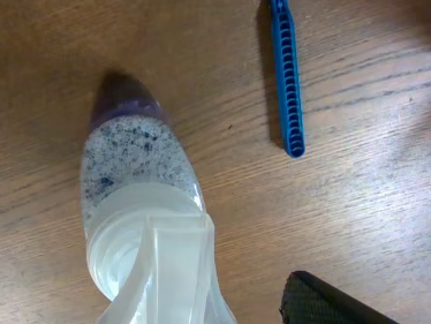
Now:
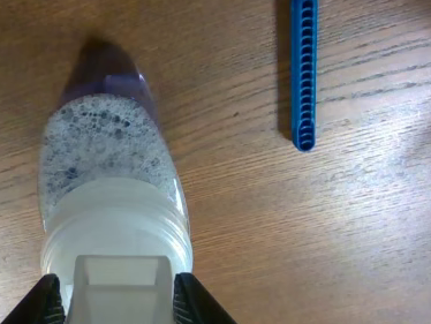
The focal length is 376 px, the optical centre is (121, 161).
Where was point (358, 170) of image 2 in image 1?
[350, 173]
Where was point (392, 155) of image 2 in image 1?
[380, 158]
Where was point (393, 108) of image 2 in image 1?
[375, 115]
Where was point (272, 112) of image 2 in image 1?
[263, 123]
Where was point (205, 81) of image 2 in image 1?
[200, 98]
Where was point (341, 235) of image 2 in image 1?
[341, 238]
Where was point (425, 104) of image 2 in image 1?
[404, 109]
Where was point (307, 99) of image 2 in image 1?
[293, 110]
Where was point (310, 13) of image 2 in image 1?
[288, 33]
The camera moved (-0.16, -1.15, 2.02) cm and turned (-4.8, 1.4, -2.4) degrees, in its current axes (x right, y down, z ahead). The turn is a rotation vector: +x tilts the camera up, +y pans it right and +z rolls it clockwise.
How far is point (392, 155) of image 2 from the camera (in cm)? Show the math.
Same point in image 1: (380, 158)
Lens distortion: small
Without the rotation = (380, 158) rotated by (4.8, -1.4, 2.4) degrees = (368, 137)
Shift in x = 368 - 392 = -24 px
Pixels from centre = 368 - 121 = 247 px
Depth = (focal length * move right - pixels from centre * move ahead) / shift = (376 * (-0.16) - 247 * 2.02) / (-24) = (-60.16 - 498.94) / (-24) = -559.1 / (-24) = 23.3 cm
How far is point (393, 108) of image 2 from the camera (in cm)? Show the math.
Same point in image 1: (375, 115)
Lens distortion: small
Without the rotation = (375, 115) rotated by (4.8, -1.4, 2.4) degrees = (367, 94)
Shift in x = 367 - 393 = -26 px
Pixels from centre = 367 - 121 = 246 px
Depth = (focal length * move right - pixels from centre * move ahead) / shift = (376 * (-0.16) - 246 * 2.02) / (-26) = (-60.16 - 496.92) / (-26) = -557.08 / (-26) = 21.4 cm
